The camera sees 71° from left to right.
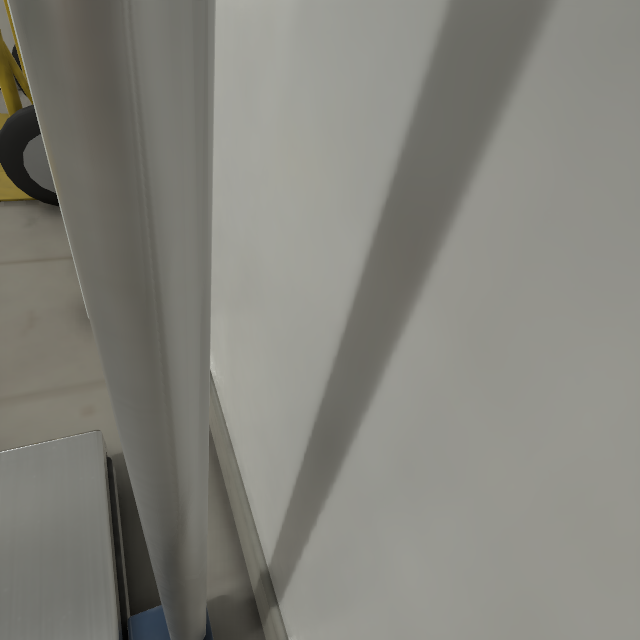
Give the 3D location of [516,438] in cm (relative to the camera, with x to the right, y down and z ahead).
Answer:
(5.1, 3.1, 11.5)

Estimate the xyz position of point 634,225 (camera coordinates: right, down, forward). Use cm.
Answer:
(5.7, -1.7, 8.1)

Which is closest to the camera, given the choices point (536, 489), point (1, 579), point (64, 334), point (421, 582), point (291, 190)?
point (536, 489)

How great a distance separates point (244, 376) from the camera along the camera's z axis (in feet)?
1.32

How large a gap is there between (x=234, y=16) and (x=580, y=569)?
1.053 feet

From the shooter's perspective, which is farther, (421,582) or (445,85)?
(421,582)

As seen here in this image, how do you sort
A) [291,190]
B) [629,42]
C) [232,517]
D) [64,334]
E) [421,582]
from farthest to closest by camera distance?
[64,334] → [232,517] → [291,190] → [421,582] → [629,42]

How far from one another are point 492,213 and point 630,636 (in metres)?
0.10

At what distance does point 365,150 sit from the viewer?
0.527ft

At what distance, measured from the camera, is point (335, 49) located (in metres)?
0.17

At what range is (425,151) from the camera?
0.13m

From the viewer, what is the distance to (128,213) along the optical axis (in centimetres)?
8.5

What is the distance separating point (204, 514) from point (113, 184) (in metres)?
0.18

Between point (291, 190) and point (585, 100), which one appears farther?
point (291, 190)

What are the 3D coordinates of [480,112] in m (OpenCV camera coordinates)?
(0.040, -0.051, 0.110)

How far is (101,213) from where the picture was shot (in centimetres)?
8.4

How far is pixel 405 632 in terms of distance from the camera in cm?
18.8

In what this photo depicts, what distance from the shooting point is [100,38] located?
0.07 m

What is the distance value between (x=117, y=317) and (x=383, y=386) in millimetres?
104

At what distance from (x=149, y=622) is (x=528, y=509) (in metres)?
0.43

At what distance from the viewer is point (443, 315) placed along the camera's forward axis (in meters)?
0.13

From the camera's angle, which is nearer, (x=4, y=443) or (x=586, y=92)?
(x=586, y=92)

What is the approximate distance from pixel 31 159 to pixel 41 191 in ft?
0.22
